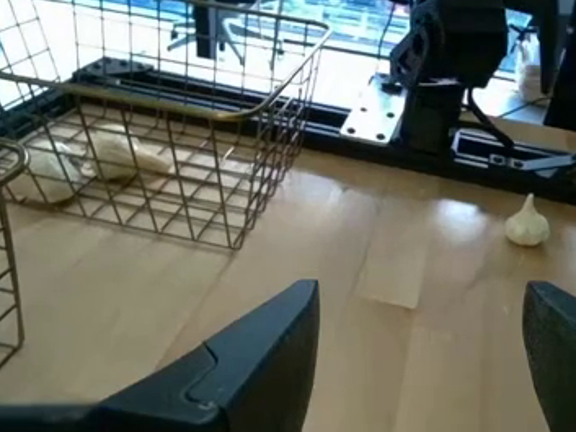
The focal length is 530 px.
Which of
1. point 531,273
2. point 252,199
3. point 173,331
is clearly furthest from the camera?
point 252,199

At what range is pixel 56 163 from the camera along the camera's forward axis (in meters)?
0.437

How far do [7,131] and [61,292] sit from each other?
21.0 centimetres

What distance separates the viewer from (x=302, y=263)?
393 mm

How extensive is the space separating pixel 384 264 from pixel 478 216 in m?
0.117

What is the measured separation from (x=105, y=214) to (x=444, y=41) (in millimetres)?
304

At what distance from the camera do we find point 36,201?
44.4 cm

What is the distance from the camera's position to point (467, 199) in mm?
471

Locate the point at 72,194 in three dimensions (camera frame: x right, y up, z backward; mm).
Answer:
(-165, 17, -445)

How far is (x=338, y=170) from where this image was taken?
1.646 ft

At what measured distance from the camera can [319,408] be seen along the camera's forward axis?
0.294 metres

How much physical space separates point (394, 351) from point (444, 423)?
0.056 meters

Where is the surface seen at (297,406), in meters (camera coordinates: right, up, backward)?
(0.002, -0.032, -0.089)

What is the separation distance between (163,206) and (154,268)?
2.98 inches

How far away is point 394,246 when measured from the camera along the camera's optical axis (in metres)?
0.412

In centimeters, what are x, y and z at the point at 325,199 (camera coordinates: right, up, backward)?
(3.4, 1.4, -46.2)

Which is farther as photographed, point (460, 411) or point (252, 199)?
point (252, 199)

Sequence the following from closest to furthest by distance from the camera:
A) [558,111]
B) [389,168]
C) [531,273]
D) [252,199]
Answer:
[531,273] < [252,199] < [389,168] < [558,111]

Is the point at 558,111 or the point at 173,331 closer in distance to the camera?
the point at 173,331

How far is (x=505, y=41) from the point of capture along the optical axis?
1.401 feet

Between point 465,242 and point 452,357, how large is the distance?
12.5cm

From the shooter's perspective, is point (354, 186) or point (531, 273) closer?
point (531, 273)

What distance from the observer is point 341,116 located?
55.9cm
